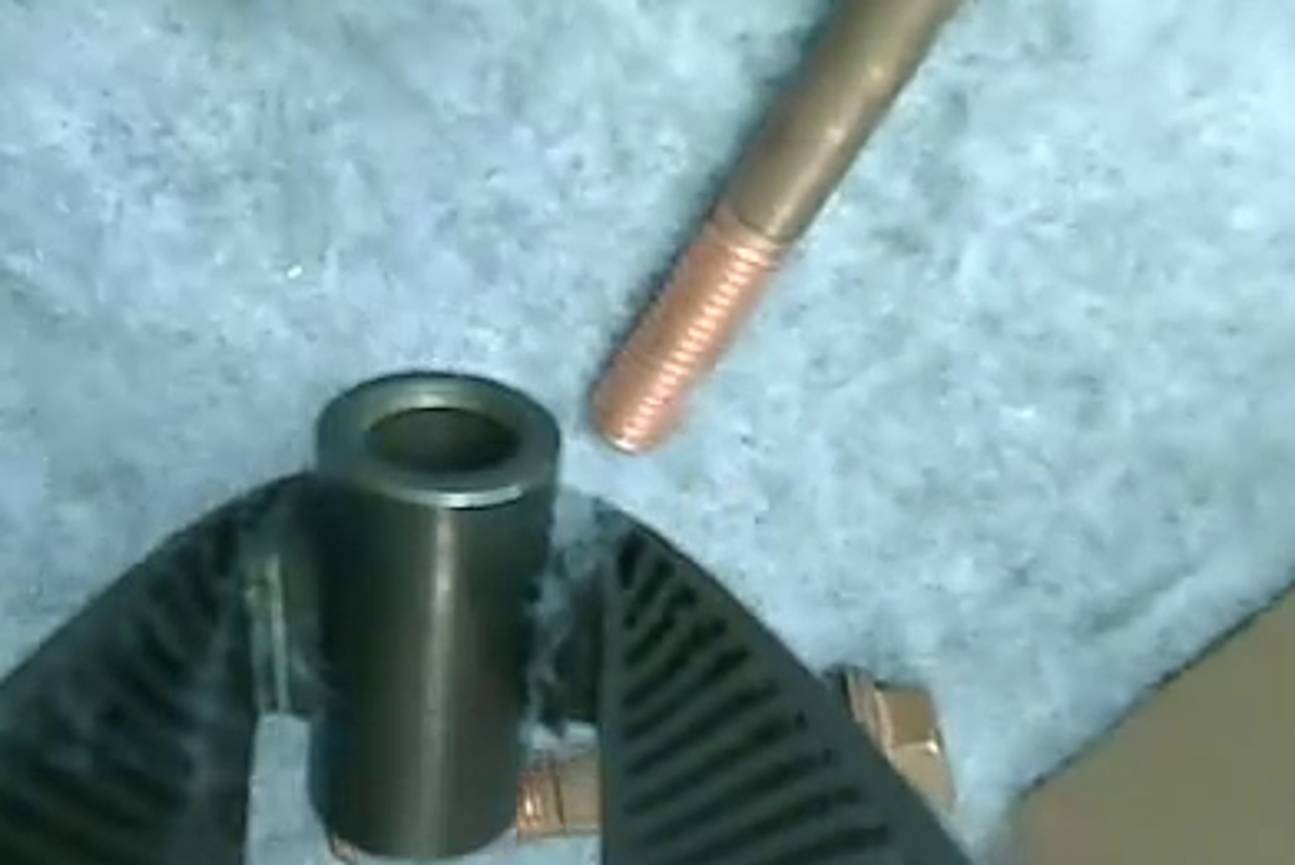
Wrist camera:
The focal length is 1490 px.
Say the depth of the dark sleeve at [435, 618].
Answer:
Approx. 110 mm.
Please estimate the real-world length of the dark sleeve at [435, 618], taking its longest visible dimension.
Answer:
Approx. 38 mm.
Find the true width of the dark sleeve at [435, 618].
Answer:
Approx. 18 mm.
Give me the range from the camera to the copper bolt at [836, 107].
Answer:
Approx. 146 mm.
